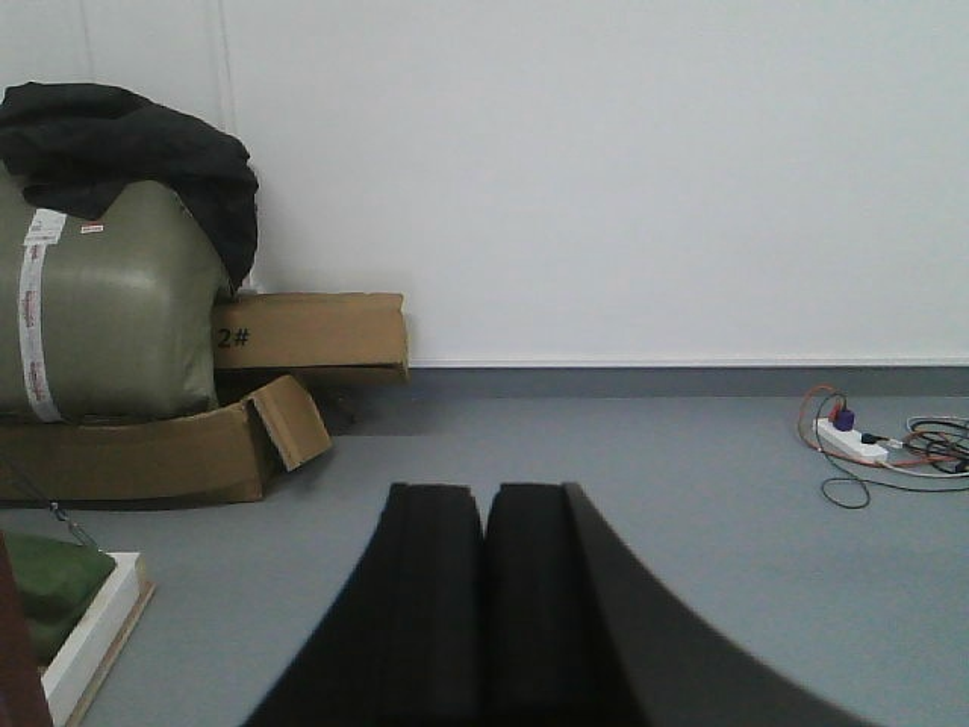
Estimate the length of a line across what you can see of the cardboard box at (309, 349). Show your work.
Physical size: about 25.0 cm
Edge pixels: (309, 295), (310, 386)
Size in pixels = sqrt((310 - 309)^2 + (386 - 295)^2) = 91 px
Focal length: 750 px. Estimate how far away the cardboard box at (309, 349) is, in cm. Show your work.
Depth = focal length * physical size / size in pixels = 750 * 25.0 / 91 = 206.0 cm
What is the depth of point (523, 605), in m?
0.094
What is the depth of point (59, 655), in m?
1.195
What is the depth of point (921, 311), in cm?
219.7
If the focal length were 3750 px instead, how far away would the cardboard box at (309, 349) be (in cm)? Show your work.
Depth = focal length * physical size / size in pixels = 3750 * 25.0 / 91 = 1030.2 cm
